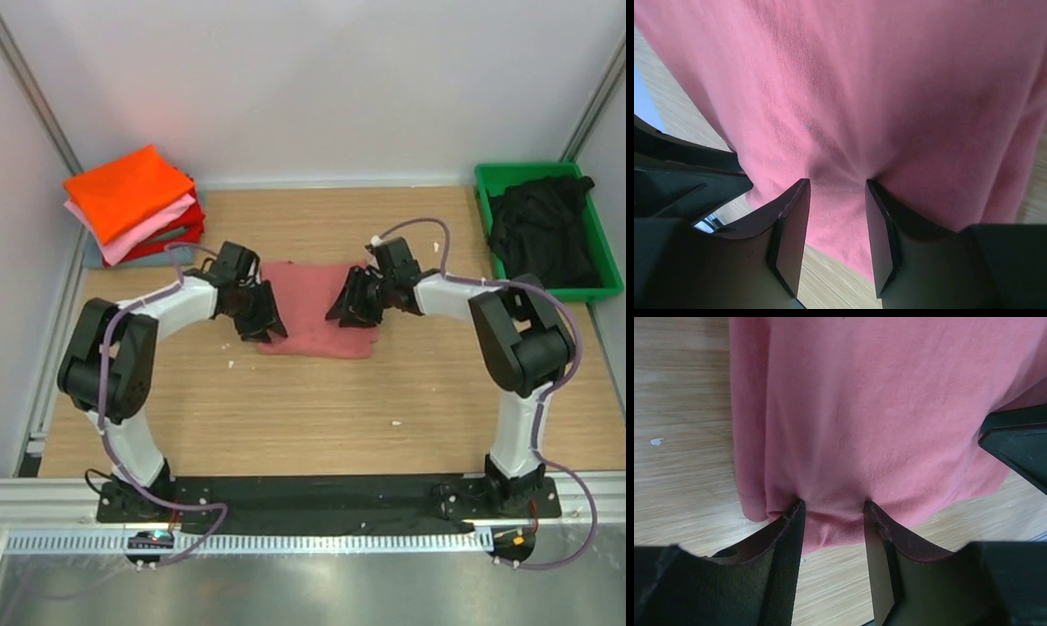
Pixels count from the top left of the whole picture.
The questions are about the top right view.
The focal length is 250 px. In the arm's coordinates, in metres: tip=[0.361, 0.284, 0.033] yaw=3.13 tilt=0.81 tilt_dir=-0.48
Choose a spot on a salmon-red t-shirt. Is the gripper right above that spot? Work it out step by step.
Salmon-red t-shirt: at (860, 77)
Where the gripper would land: (839, 182)
Offset right in the image ≈ 0.012 m
Offset up in the image ≈ 0.064 m
Image right, in the arm's axes = (cos(yaw), sin(yaw)) = (cos(3.13), sin(3.13)) = (-1.000, 0.012)
Image up, in the arm's axes = (-sin(yaw), cos(yaw)) = (-0.012, -1.000)
Move = offset right · image right + offset up · image up = 0.012 · (-1.000, 0.012) + 0.064 · (-0.012, -1.000) = (-0.013, -0.064) m
Target = tip + move = (0.361, 0.284) + (-0.013, -0.064) = (0.348, 0.220) m
Length of the move = √((-0.013)² + (-0.064)²) = 0.065 m
Lined up (within 0.02 m)? 0.065 ≥ 0.02, so no
